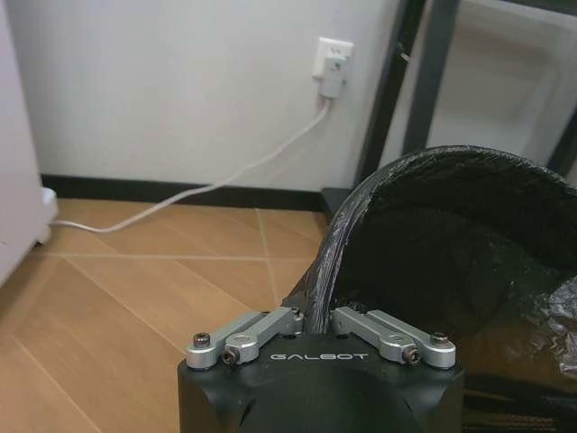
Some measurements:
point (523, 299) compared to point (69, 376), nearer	Point (523, 299).
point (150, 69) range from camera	0.76 meters.
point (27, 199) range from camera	0.58 meters.
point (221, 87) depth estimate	0.81 meters.
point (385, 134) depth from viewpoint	0.80 meters.
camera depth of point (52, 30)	0.70 meters.
